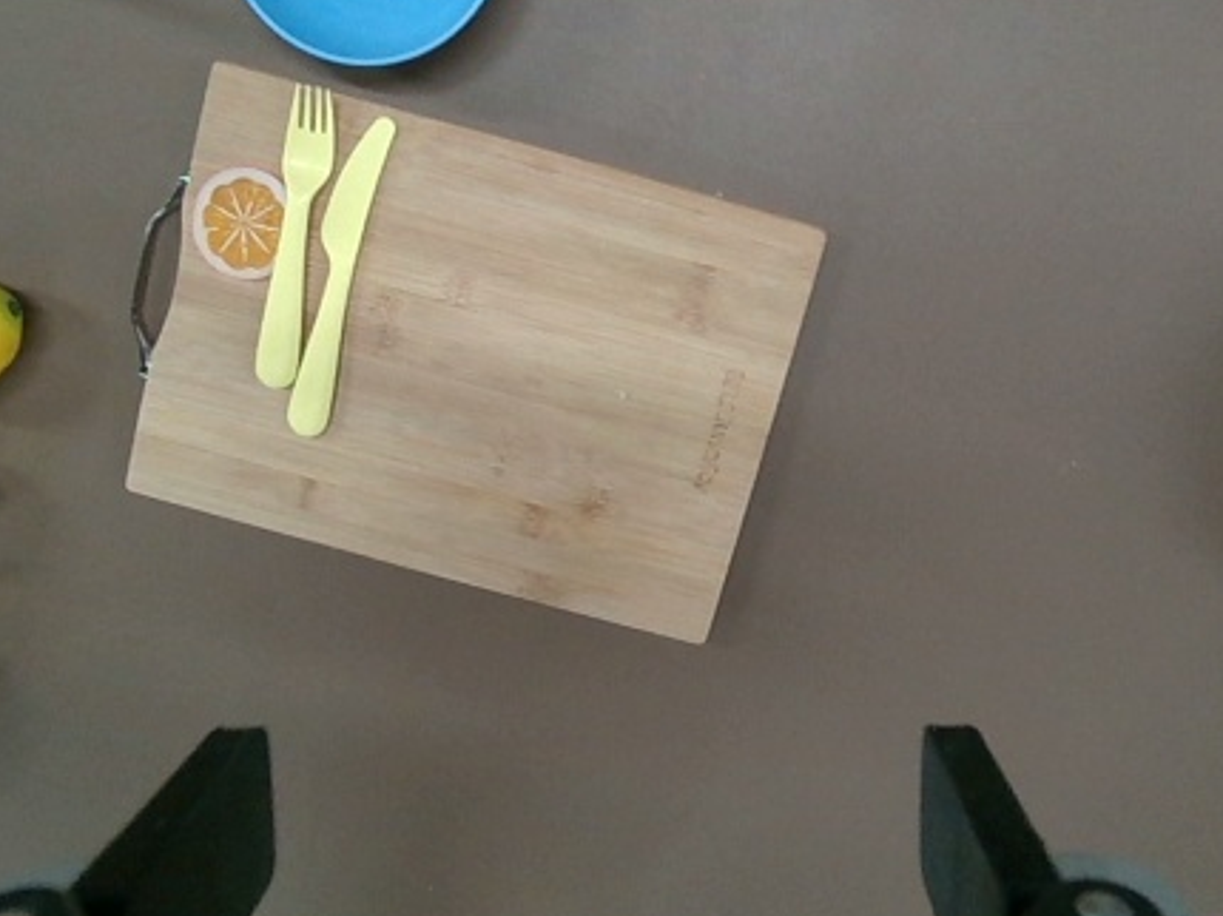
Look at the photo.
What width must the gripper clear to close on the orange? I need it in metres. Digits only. 0.045
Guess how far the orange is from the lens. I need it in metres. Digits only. 0.570
